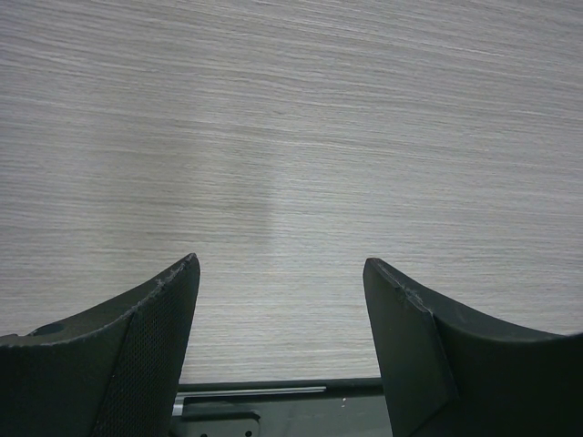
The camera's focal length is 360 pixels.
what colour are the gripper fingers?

they're black or very dark grey.

camera to the bare tabletop at [291, 137] distance pls
Answer in a sentence.

The camera is 317 mm from the bare tabletop at [291, 137].

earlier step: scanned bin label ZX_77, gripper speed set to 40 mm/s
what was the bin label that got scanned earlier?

it was ZX_77

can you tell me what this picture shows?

it's a view past two dark gripper fingers over an empty, pale grey surface with a wood-like grain.

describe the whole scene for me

a light greyish surface with fine streaky grain fills most of the view, and nothing is sitting on it. two dark gripper fingers poke in from the bottom corners. between them, past the edge of the surface, there's a dark area with a thin pale strip.

